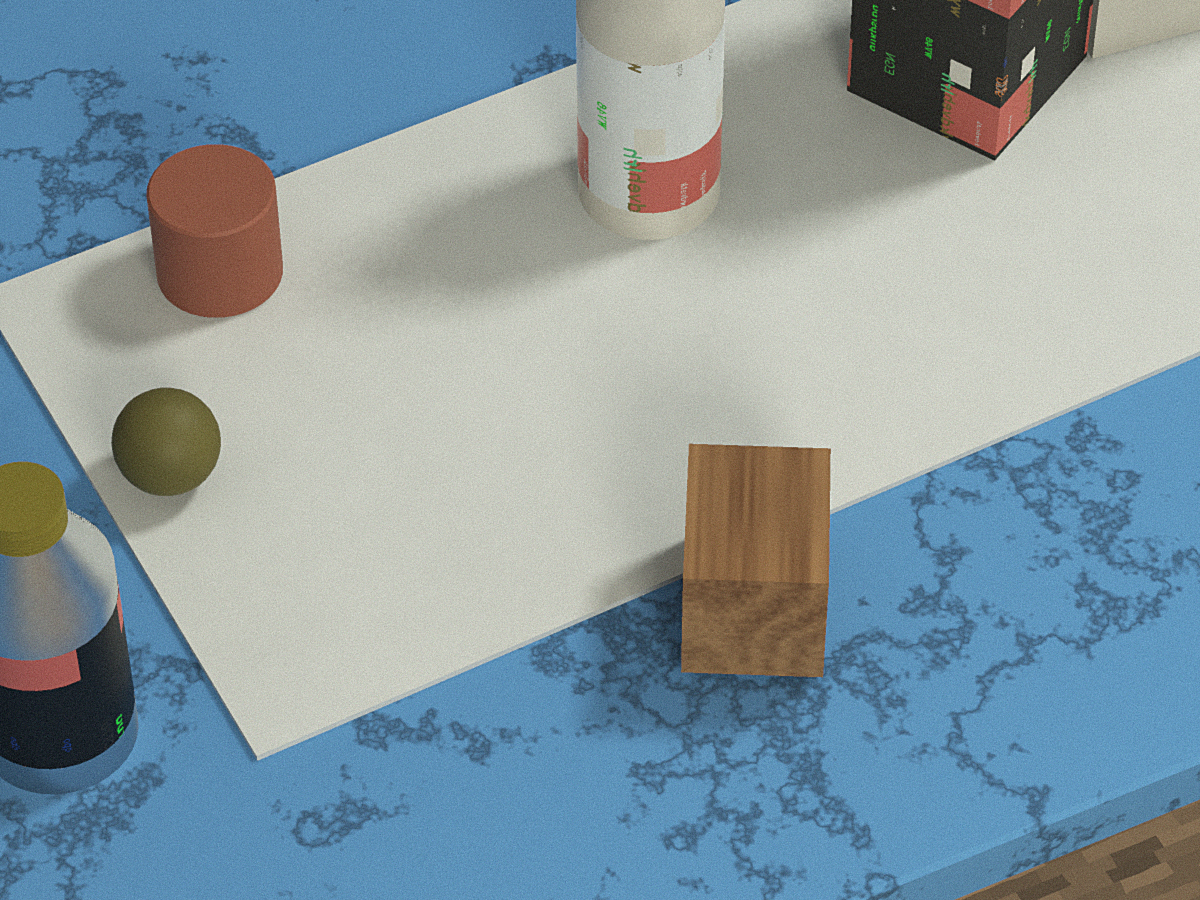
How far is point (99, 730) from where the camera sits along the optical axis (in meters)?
1.401

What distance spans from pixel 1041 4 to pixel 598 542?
281 millimetres

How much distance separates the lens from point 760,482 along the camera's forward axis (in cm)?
143.4

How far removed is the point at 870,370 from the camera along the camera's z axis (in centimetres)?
153.9

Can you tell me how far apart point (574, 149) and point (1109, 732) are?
341 mm

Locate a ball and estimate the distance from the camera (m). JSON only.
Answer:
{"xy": [166, 441], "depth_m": 1.471}

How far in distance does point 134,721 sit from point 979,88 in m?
0.420

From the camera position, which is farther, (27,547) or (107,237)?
(107,237)

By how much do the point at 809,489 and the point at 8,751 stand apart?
0.292 m

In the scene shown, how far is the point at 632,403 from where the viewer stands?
1529 mm

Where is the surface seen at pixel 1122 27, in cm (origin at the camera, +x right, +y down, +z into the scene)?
(20.9, -16.9, 163.8)

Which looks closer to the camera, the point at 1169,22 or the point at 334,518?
the point at 334,518

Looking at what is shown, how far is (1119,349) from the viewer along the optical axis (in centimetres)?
154.5

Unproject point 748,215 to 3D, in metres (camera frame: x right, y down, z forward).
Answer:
(0.058, -0.091, 1.591)

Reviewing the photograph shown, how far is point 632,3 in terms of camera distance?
1495 millimetres

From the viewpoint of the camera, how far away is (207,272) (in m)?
1.537

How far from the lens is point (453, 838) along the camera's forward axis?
1.405 m

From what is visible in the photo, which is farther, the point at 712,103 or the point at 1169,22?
the point at 1169,22
